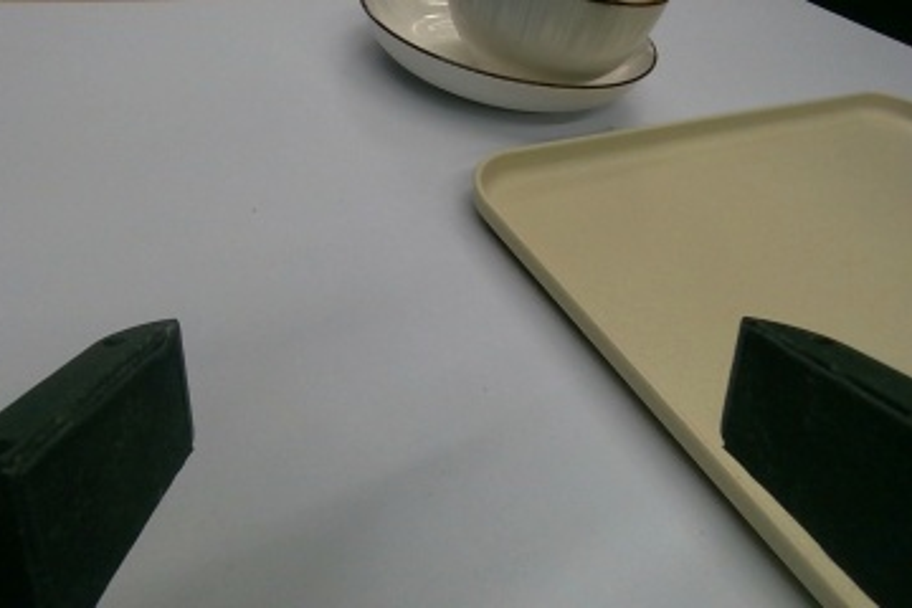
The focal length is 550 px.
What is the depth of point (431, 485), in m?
0.147
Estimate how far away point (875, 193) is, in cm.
30.1
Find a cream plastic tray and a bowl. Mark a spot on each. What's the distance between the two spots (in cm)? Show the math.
Cream plastic tray: at (682, 226), depth ≈ 25.1 cm
Bowl: at (553, 36), depth ≈ 25.5 cm
Gap across the image ≈ 10.7 cm
Depth gap = 25.5 - 25.1 = 0.4 cm
Total distance = √(gap across the image² + depth gap²) = √(10.7² + 0.4²) = 10.7 cm
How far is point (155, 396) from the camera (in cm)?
8.0
